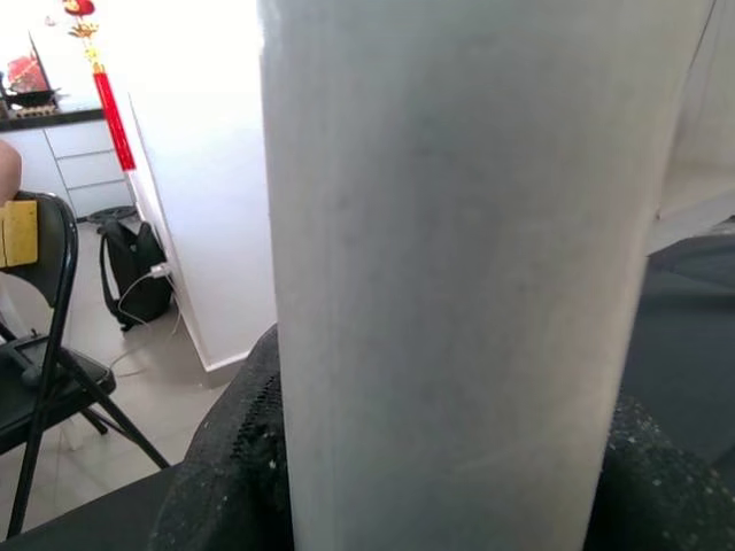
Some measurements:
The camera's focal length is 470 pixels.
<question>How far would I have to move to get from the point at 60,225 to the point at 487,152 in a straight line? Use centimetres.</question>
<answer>The distance is about 101.5 centimetres.</answer>
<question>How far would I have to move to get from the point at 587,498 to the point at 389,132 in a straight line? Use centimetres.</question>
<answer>The distance is about 5.1 centimetres.</answer>
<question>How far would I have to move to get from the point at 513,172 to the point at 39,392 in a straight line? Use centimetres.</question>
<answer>The distance is about 107.2 centimetres.</answer>
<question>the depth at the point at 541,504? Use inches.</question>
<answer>Looks like 2.2 inches.</answer>
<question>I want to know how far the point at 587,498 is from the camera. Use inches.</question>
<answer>2.3 inches from the camera.</answer>
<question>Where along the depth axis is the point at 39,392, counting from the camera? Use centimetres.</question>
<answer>Looks like 87.9 centimetres.</answer>
